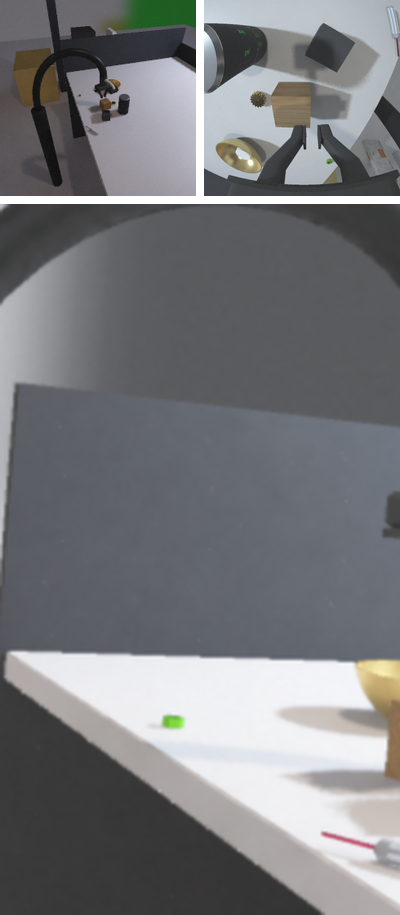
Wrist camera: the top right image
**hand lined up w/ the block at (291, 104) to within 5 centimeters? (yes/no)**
yes

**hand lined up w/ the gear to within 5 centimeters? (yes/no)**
no

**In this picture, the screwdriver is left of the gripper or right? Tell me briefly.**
right

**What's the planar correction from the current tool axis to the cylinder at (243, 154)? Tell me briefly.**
18.0 centimeters left and 17.4 centimeters down, then it's aligned.

